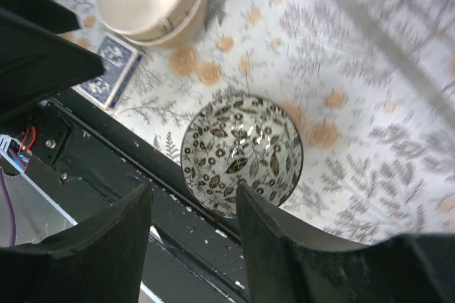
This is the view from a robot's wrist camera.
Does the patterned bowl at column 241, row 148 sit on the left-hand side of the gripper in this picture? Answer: no
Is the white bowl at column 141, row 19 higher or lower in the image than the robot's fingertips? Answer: higher
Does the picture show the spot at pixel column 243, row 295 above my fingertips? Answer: no
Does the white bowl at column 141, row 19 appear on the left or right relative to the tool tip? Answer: left
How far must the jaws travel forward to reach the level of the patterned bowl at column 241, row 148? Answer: roughly 11.9 centimetres
